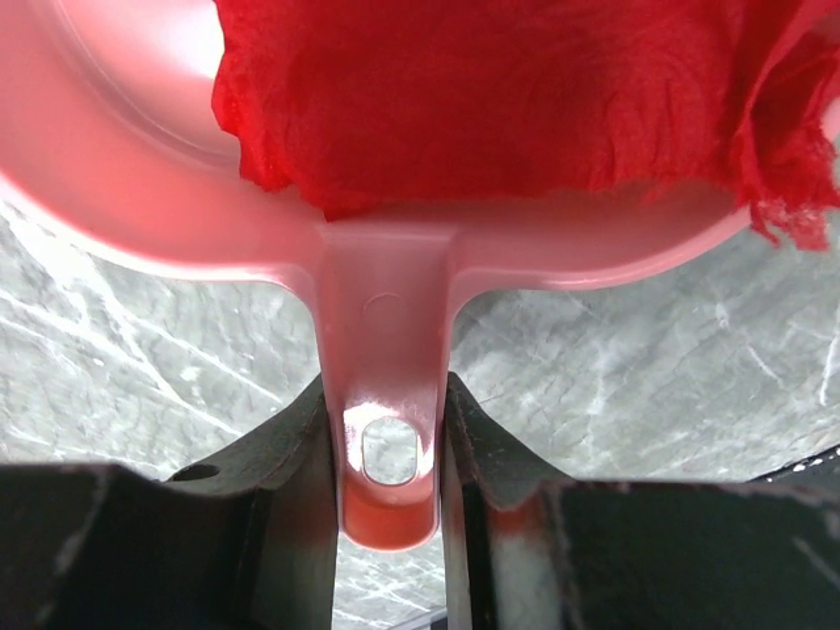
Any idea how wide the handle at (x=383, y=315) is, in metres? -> 0.026m
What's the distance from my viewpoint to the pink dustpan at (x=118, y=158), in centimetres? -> 9.8cm
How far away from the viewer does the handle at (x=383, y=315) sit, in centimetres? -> 10.3cm
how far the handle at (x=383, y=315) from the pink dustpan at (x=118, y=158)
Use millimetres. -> 59mm
